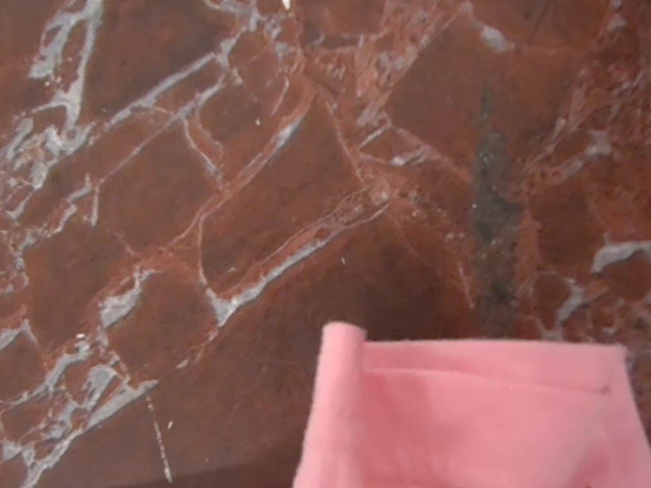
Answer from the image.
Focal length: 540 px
Tell me the distance between the camera and pixel (319, 270). I need it in metres. Format: JSON

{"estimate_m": 0.129}

Tell me the distance from the viewpoint to pixel (276, 390). I need it in metres. Format: JSON

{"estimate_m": 0.127}

What is the depth value of pixel (123, 320)? I need it in metres. Format: JSON

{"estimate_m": 0.140}

How far does pixel (327, 91) lie from the point of view of this shot? I need it in metres. Format: JSON

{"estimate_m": 0.136}

I want to know how far pixel (162, 463) is from the camera. I need it in metres. Format: JSON

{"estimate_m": 0.131}

